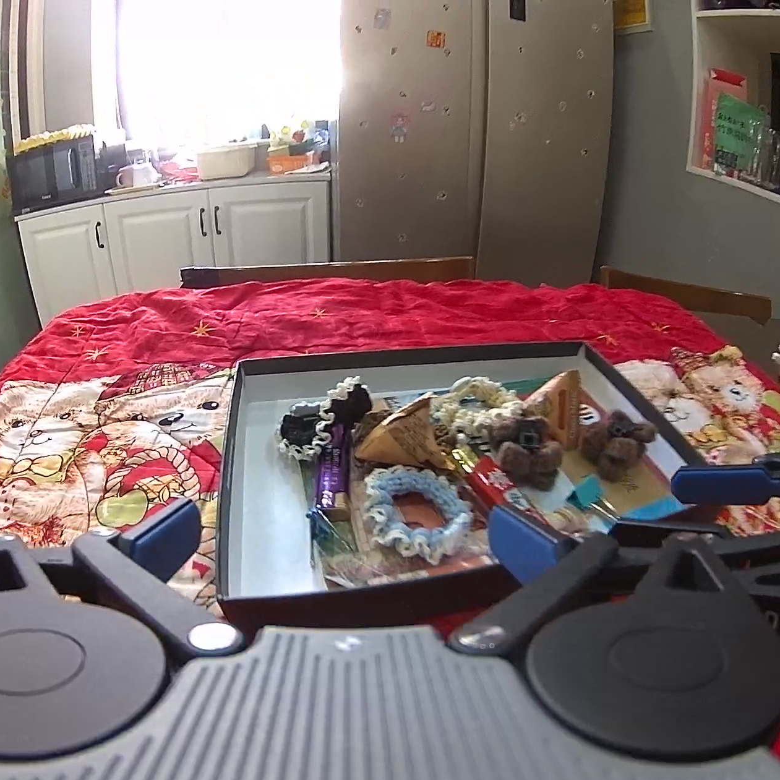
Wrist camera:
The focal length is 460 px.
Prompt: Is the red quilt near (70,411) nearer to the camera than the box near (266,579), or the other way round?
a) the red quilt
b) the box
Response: b) the box

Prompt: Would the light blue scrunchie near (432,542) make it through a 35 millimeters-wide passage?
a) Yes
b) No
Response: b) No

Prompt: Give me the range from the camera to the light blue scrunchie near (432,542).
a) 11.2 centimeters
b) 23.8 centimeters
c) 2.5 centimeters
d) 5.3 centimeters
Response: b) 23.8 centimeters

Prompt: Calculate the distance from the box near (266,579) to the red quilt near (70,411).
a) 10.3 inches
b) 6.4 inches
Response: a) 10.3 inches

